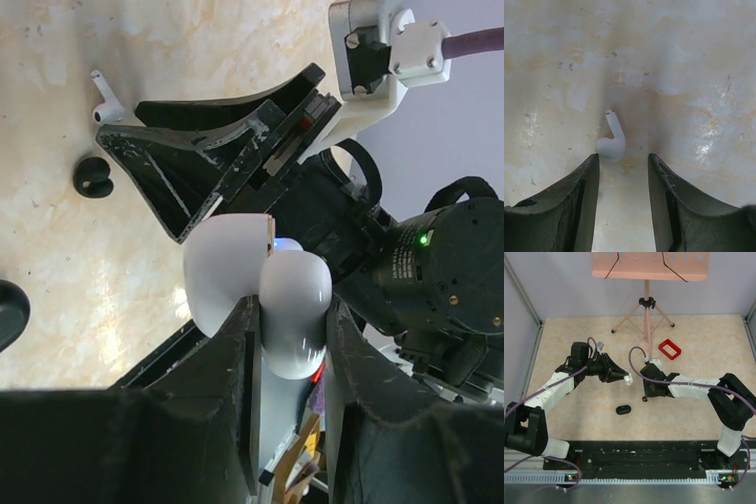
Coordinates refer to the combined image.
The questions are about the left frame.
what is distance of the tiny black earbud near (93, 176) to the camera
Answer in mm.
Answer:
The depth is 267 millimetres.
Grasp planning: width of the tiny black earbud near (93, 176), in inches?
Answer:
Something like 0.8 inches.
